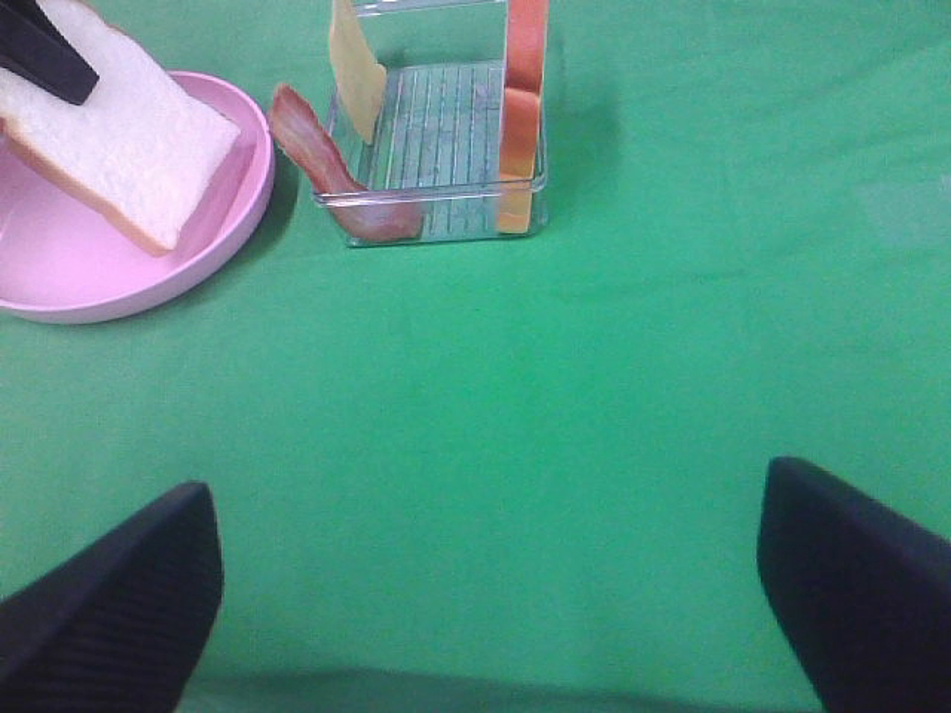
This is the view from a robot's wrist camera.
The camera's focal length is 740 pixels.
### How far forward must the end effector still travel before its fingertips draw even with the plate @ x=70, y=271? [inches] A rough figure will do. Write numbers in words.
thirteen inches

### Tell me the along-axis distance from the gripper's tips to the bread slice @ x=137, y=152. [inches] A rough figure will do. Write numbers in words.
thirteen inches

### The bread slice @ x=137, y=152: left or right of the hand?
left

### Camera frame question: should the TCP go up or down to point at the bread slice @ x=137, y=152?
up

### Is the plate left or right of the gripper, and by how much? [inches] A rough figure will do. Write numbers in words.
left: nine inches

